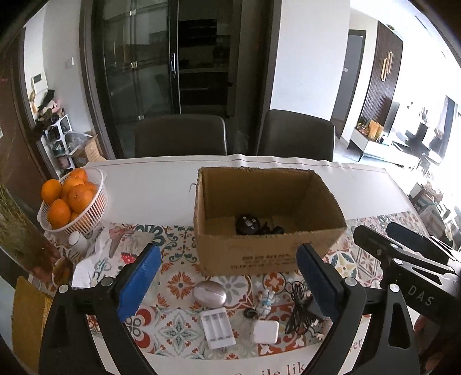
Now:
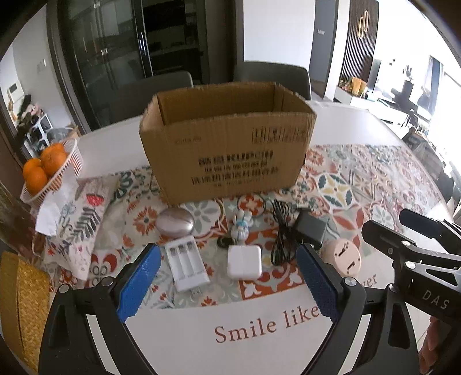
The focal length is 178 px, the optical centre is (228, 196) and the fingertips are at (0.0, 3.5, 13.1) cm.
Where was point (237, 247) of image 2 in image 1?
[261, 321]
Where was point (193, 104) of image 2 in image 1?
[235, 183]
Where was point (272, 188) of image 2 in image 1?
[294, 269]
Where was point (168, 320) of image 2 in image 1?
[197, 367]
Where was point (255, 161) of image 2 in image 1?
[287, 258]
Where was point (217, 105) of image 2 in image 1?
[257, 186]
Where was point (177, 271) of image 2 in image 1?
[209, 333]
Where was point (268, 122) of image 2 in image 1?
[309, 238]
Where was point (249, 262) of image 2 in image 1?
[269, 333]
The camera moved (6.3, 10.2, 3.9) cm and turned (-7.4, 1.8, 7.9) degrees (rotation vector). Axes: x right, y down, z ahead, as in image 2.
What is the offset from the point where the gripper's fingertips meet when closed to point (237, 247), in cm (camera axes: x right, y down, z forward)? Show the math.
In image 1: (261, 321)
Lens distortion: too large to triangulate
Estimated depth ≈ 22.9 cm
Right of the camera ≈ 1.2 cm
Down from the camera ≈ 6.8 cm
From the fingertips = (right, down, depth) − fingertips = (1.2, 6.8, 22.9) − (0.0, 3.5, 13.1) = (1.2, 3.3, 9.8) cm
Is that point where the fingertips would close? no
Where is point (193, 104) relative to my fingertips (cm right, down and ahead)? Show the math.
In image 1: (235, 183)
Lens distortion: too large to triangulate
Estimated depth ≈ 29.3 cm
Right of the camera ≈ -6.5 cm
Down from the camera ≈ -16.9 cm
From the fingertips = (right, down, depth) − fingertips = (-6.5, -16.9, 29.3) − (0.0, 3.5, 13.1) = (-6.5, -20.4, 16.2) cm
Is that point where the fingertips would close? no
